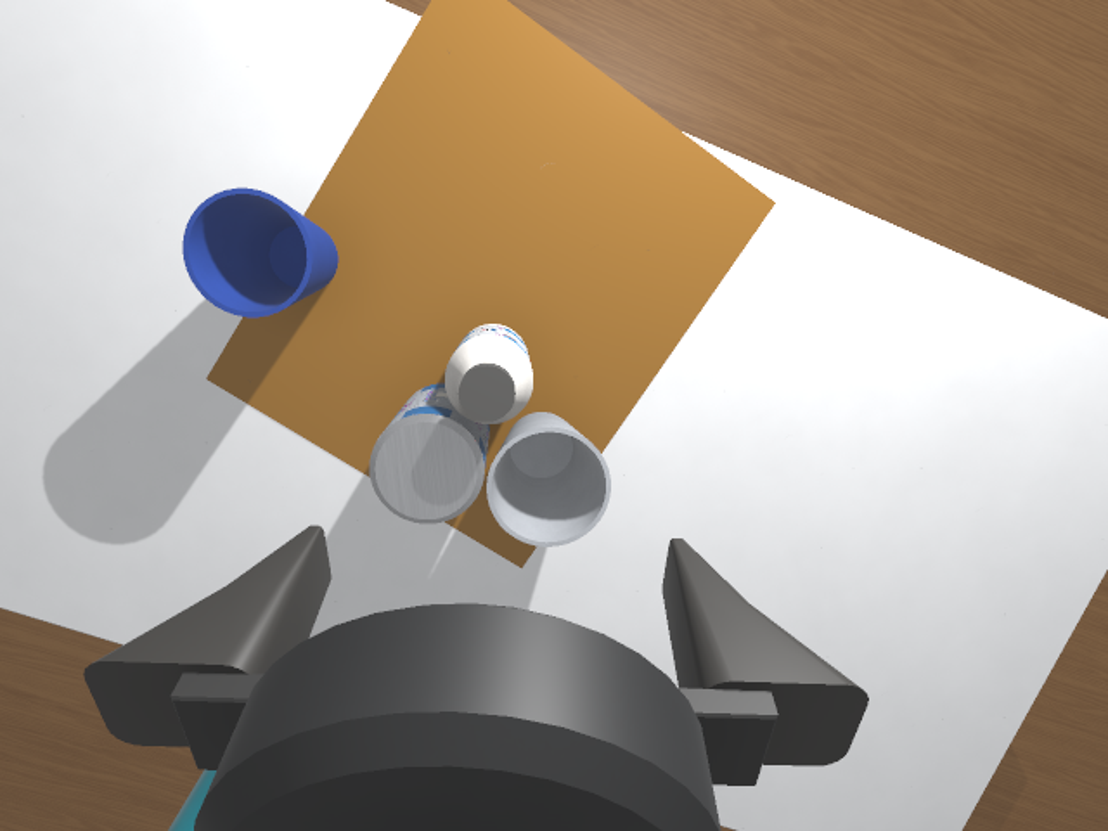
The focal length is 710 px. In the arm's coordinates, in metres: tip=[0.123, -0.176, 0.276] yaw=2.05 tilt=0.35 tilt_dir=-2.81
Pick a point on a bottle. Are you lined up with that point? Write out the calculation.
Bottle: at (489, 380)
Where the gripper would land: (503, 404)
Gap right in the picture ~ -0.008 m
Gap up in the picture ~ 0.012 m
Picture right, in the arm's axes = (cos(yaw), sin(yaw)) = (cos(2.05), sin(2.05)) = (-0.461, 0.887)
Picture up, in the arm's axes = (-sin(yaw), cos(yaw)) = (-0.887, -0.461)
Move = gap right * picture right + gap up * picture up = -0.008 * (-0.461, 0.887) + 0.012 * (-0.887, -0.461) = (-0.007, -0.013) m
Goal = tip + move = (0.123, -0.176) + (-0.007, -0.013) = (0.116, -0.189) m
Length of the move = sqrt((-0.007)**2 + (-0.013)**2) = 0.015 m
Lined up (within 0.02 m)? 0.015 < 0.02, so yes
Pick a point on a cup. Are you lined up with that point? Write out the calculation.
Cup: at (547, 482)
Where the gripper would land: (503, 404)
Gap right in the picture ~ 0.034 m
Gap up in the picture ~ -0.083 m
Picture right, in the arm's axes = (cos(yaw), sin(yaw)) = (cos(2.05), sin(2.05)) = (-0.461, 0.887)
Picture up, in the arm's axes = (-sin(yaw), cos(yaw)) = (-0.887, -0.461)
Move = gap right * picture right + gap up * picture up = 0.034 * (-0.461, 0.887) + (-0.083) * (-0.887, -0.461) = (0.058, 0.068) m
Goal = tip + move = (0.123, -0.176) + (0.058, 0.068) = (0.181, -0.108) m
Length of the move = sqrt(0.058**2 + 0.068**2) = 0.089 m
Lined up (within 0.02 m)? 0.089 >= 0.02, so no
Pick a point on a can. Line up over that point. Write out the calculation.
Can: at (430, 459)
Where the gripper would land: (503, 404)
Gap right in the picture ~ -0.041 m
Gap up in the picture ~ -0.038 m
Picture right, in the arm's axes = (cos(yaw), sin(yaw)) = (cos(2.05), sin(2.05)) = (-0.461, 0.887)
Picture up, in the arm's axes = (-sin(yaw), cos(yaw)) = (-0.887, -0.461)
Move = gap right * picture right + gap up * picture up = -0.041 * (-0.461, 0.887) + (-0.038) * (-0.887, -0.461) = (0.053, -0.019) m
Goal = tip + move = (0.123, -0.176) + (0.053, -0.019) = (0.176, -0.195) m
Length of the move = sqrt(0.053**2 + (-0.019)**2) = 0.056 m
Lined up before moving (within 0.02 m)? 0.056 >= 0.02, so no
